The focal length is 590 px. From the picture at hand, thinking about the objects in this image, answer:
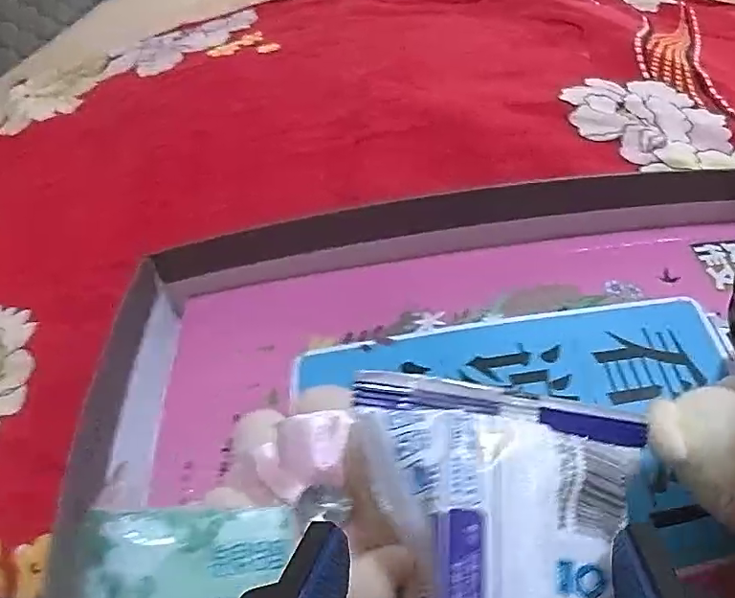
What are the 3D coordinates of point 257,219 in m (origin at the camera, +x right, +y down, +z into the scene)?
(-0.058, -0.042, 0.308)

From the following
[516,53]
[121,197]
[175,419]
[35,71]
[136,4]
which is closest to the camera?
[175,419]

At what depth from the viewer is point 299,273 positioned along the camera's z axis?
0.271m

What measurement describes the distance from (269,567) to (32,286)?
25.8cm

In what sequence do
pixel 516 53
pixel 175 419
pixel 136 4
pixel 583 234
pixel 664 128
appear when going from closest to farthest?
1. pixel 175 419
2. pixel 583 234
3. pixel 664 128
4. pixel 516 53
5. pixel 136 4

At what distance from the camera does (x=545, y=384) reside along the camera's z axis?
0.205 m

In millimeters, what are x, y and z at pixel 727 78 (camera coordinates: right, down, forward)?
(251, -173, 353)

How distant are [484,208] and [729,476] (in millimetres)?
162

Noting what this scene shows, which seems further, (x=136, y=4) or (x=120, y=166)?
(x=136, y=4)

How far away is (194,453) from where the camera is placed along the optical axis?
0.215 meters

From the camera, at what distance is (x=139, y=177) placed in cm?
35.8

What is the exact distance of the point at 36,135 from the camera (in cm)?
43.8

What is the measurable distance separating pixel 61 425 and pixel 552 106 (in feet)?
1.045

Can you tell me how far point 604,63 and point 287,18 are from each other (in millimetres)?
276

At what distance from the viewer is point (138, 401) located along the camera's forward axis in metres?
0.232

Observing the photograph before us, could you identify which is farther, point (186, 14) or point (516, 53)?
point (186, 14)

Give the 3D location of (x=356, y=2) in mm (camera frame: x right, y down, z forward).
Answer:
(-21, -264, 482)

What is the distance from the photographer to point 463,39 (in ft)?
1.374

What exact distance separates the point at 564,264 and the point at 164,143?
0.279 meters

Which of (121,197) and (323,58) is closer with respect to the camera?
(121,197)

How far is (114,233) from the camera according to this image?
0.321m

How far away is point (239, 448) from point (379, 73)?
11.69 inches

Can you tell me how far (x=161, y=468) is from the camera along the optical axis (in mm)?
213
